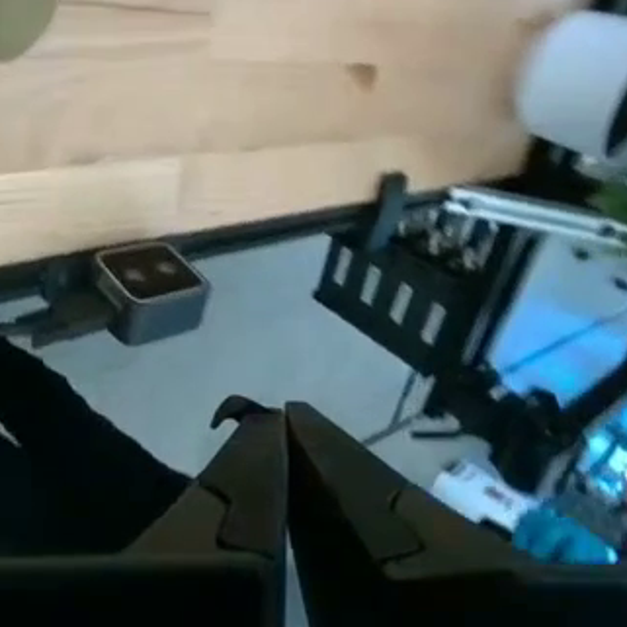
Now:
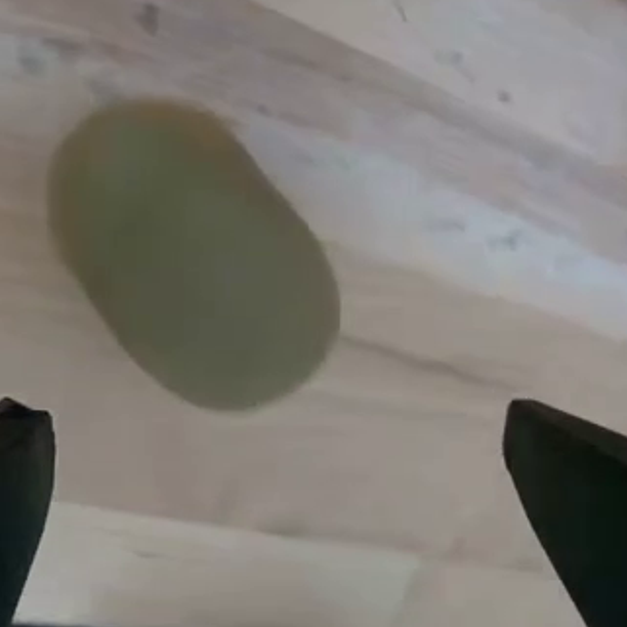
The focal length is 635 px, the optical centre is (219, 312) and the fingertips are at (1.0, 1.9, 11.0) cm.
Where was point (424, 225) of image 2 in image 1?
out of view
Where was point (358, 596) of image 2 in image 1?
[149, 198]
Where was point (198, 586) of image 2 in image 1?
[39, 218]
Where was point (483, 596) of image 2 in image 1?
[232, 176]
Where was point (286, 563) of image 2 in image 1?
[91, 185]
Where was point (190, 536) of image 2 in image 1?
[18, 180]
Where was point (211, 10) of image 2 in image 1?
out of view
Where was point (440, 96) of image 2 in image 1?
out of view
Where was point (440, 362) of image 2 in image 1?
[147, 2]
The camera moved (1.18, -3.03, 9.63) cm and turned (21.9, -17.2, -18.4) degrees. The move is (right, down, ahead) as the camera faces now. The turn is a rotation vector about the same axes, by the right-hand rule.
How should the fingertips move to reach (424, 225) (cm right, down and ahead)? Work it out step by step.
Match in image 1: out of view, so can't triangulate
Depth ≈ 18.2 cm
Right of the camera = (x - centre x) · depth / focal length = (424 - 219) · 18.2 / 635 = 5.9 cm
Down from the camera = (y - centre y) · depth / focal length = (225 - 312) · 18.2 / 635 = -2.5 cm
From the fingertips = (right, down, depth) - fingertips = (5.9, -2.5, 18.2) - (1.0, 1.9, 11.0) = (4.9, -4.4, 7.2) cm
Would the fingertips close on that exact spot? no
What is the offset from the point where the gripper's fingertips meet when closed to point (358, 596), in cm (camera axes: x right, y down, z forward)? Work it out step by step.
Match in image 1: (149, 198)
Lens distortion: small
With the camera's turn undone = (149, 198) rotated by (-21.9, 17.2, 18.4) degrees = (341, 456)
Shift in y = 456 - 596 = -140 px
Pixels from centre = 456 - 312 = 144 px
Depth = (focal length · move down - pixels from centre · move ahead) / shift = (635 · (-3.03) - 144 · 9.63) / (-140) = (-1924.05 - 1386.72) / (-140) = -3310.77 / (-140) = 23.6 cm
Right of the camera = (x - centre x) · depth / focal length = (358 - 219) · 23.6 / 635 = 5.2 cm
Down from the camera = (y - centre y) · depth / focal length = (596 - 312) · 23.6 / 635 = 10.6 cm
From the fingertips = (right, down, depth) - fingertips = (5.2, 10.6, 23.6) - (1.0, 1.9, 11.0) = (4.2, 8.7, 12.6) cm
Would the fingertips close on that exact spot? no
